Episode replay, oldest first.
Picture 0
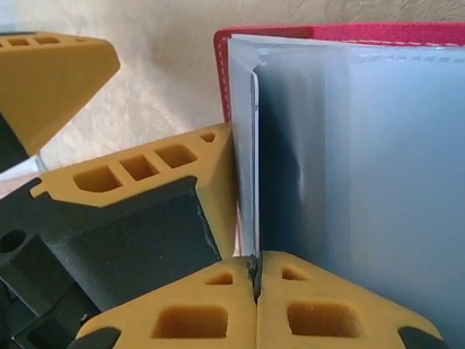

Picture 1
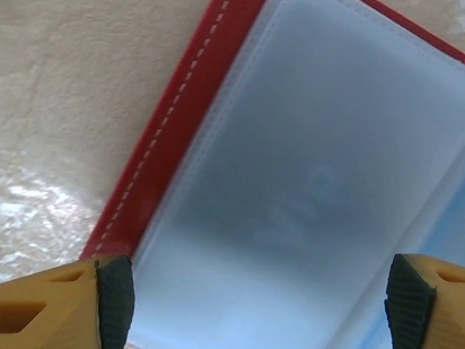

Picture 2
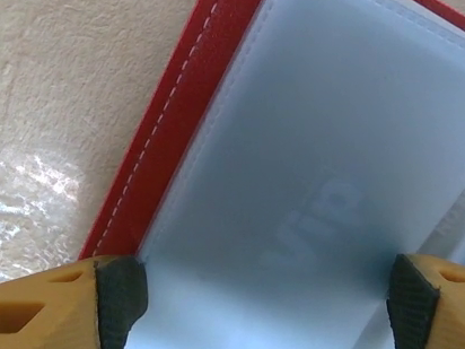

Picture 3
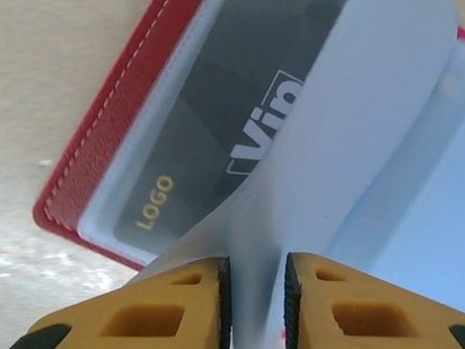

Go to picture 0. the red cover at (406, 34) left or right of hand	Right
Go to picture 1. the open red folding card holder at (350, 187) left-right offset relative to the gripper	Right 2 centimeters
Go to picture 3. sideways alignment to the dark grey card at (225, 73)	Left 1 centimeter
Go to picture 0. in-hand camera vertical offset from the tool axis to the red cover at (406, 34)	Up 5 centimeters
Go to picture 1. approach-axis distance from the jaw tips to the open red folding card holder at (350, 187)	2 centimeters
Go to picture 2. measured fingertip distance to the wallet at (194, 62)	5 centimeters
